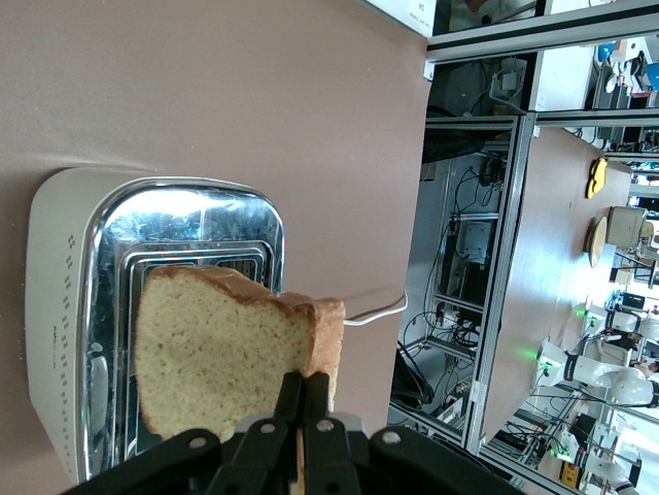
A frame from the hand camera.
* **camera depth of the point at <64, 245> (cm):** 25.4
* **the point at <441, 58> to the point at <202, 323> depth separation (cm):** 55.1
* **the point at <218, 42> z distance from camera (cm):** 44.0
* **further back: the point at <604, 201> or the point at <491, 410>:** point at <604, 201>
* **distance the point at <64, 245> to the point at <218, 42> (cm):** 29.7
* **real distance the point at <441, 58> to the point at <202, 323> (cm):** 71.3
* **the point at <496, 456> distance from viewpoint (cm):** 144.3
